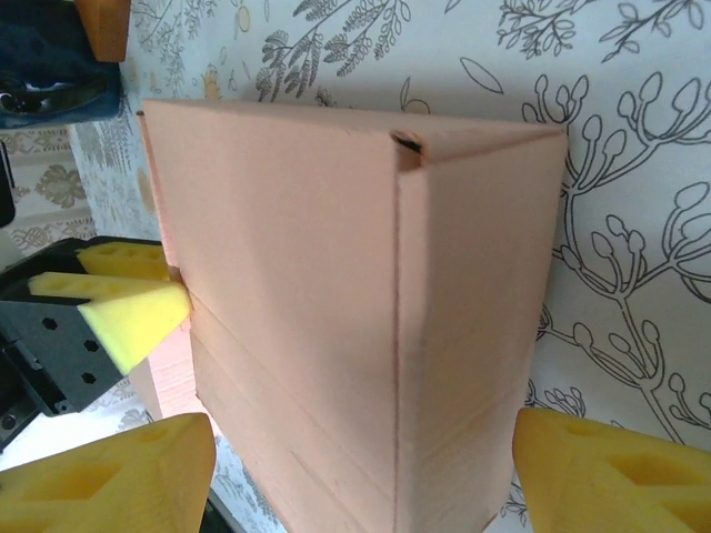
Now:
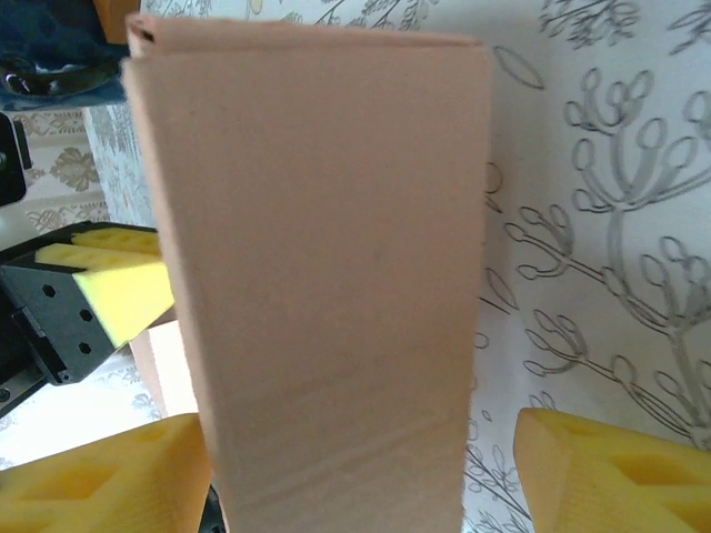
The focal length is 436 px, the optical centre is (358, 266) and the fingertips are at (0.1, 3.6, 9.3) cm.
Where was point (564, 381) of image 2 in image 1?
[535, 351]
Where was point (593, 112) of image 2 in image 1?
[545, 112]
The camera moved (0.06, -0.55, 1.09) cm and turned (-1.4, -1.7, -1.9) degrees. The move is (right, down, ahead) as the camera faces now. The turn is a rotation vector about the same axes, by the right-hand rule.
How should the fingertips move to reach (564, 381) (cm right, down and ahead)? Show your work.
Same point in image 1: (535, 351)
Lens distortion: small
Corrected for the turn = (535, 351) rotated by (1.4, 1.7, 1.9) degrees = (547, 347)
Parallax in y = 347 - 381 = -34 px
Pixels from centre = 347 - 266 = 81 px
Depth = (focal length · move down - pixels from centre · move ahead) / parallax = (436 · (-0.55) - 81 · 1.09) / (-34) = (-239.8 - 88.29) / (-34) = -328.09 / (-34) = 9.6 cm
Right of the camera = (x - centre x) · depth / focal length = (564 - 358) · 9.6 / 436 = 4.5 cm
Down from the camera = (y - centre y) · depth / focal length = (381 - 266) · 9.6 / 436 = 2.5 cm
Offset = (right, down, depth) - fingertips = (4.5, 2.5, 9.6) - (0.1, 3.6, 9.3) = (4.4, -1.1, 0.3) cm
Between the fingers? maybe
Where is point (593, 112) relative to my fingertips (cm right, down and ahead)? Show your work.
Same point in image 1: (545, 112)
Lens distortion: small
Corrected for the turn = (545, 112) rotated by (1.4, 1.7, 1.9) degrees = (568, 104)
Parallax in x = 568 - 593 = -25 px
Pixels from centre = 568 - 358 = 210 px
Depth = (focal length · move right - pixels from centre · move ahead) / parallax = (436 · 0.06 - 210 · 1.09) / (-25) = (26.16 - 228.9) / (-25) = -202.74 / (-25) = 8.1 cm
Right of the camera = (x - centre x) · depth / focal length = (593 - 358) · 8.1 / 436 = 4.4 cm
Down from the camera = (y - centre y) · depth / focal length = (112 - 266) · 8.1 / 436 = -2.9 cm
Offset = (right, down, depth) - fingertips = (4.4, -2.9, 8.1) - (0.1, 3.6, 9.3) = (4.3, -6.5, -1.2) cm
Between the fingers? no
